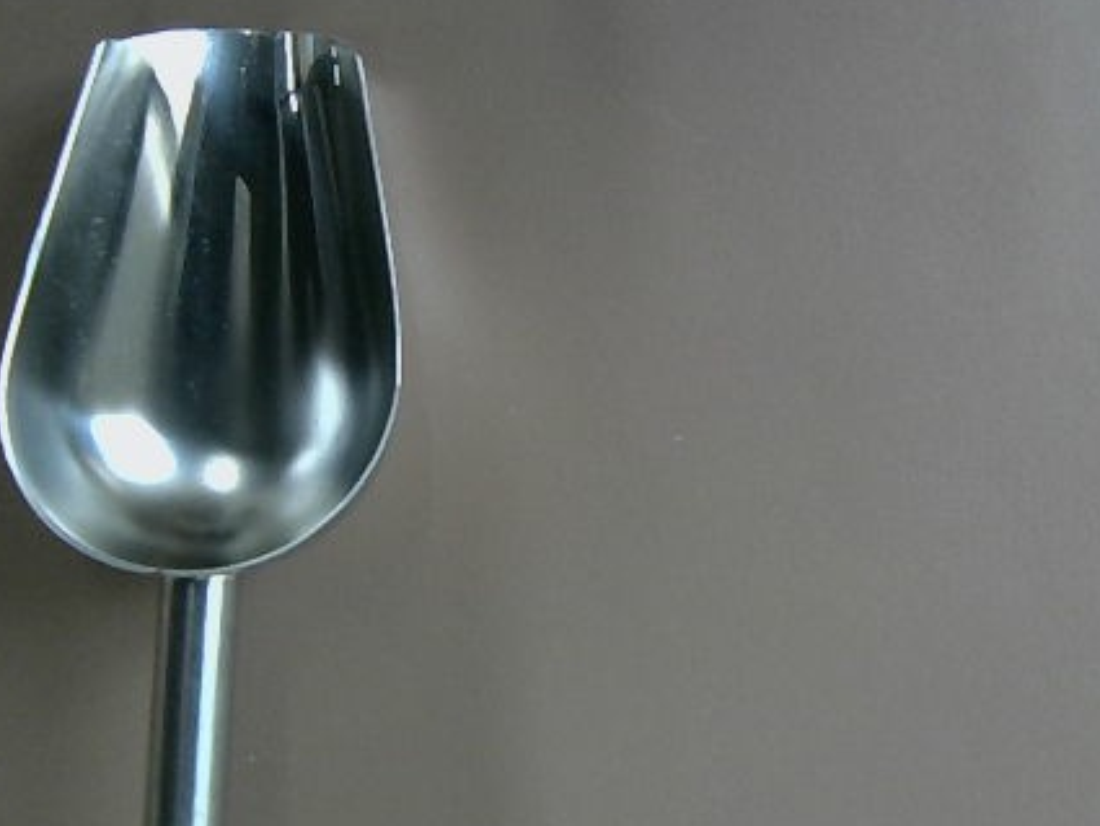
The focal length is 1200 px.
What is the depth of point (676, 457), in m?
0.334
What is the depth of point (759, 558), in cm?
33.5
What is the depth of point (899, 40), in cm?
33.4
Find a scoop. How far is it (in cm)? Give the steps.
Position in the image: (200, 371)
Edge pixels: (4, 447), (320, 530)
Size in the image = √((320 − 4)² + (530 − 447)²) = 327 px
Real size ≈ 7.8 cm
Distance from the camera = focal length × real size ÷ size in the image = 1200 × 7.8 ÷ 327 = 28.6 cm
